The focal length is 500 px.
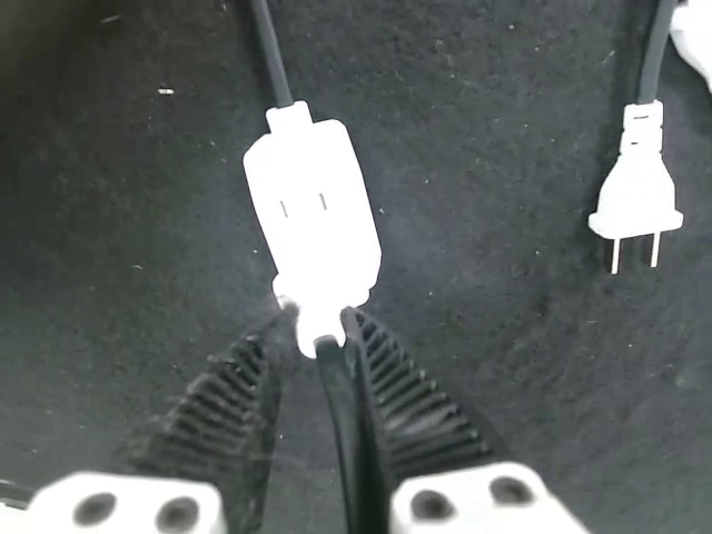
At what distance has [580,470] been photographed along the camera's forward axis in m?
0.21

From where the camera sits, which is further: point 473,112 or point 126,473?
point 473,112

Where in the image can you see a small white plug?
[317,335]

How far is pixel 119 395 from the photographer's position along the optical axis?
0.19 meters

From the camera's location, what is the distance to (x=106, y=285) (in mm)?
168

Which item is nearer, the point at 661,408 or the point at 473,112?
the point at 473,112

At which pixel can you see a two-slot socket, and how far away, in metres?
[314, 213], 0.143 metres

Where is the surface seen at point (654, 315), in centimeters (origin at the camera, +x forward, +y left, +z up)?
(17.7, -10.6, -1.9)

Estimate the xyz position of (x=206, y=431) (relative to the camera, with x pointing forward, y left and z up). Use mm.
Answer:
(88, 25, -30)

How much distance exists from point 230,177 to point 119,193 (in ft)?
0.11

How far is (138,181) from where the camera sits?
153 mm

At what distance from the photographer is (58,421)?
0.625 ft

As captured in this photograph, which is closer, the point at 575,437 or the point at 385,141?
the point at 385,141

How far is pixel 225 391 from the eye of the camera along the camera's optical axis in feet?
0.32

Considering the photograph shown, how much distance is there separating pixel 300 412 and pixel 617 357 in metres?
0.12

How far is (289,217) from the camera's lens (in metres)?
0.14

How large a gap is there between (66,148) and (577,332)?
17.6 centimetres

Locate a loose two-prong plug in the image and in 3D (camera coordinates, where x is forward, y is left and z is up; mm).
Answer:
(634,205), at (149, -83, 16)

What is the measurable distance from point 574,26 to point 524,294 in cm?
8.3

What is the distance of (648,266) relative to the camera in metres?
0.17
